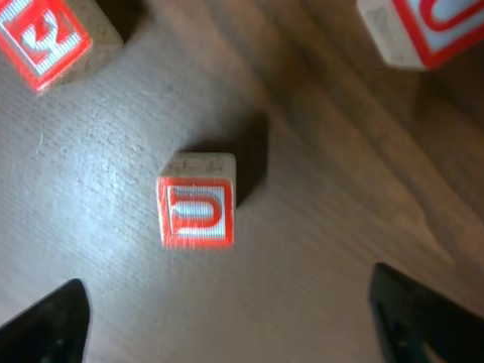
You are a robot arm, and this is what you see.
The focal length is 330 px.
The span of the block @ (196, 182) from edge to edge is 3.0cm.
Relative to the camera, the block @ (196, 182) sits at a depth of 12.4cm.
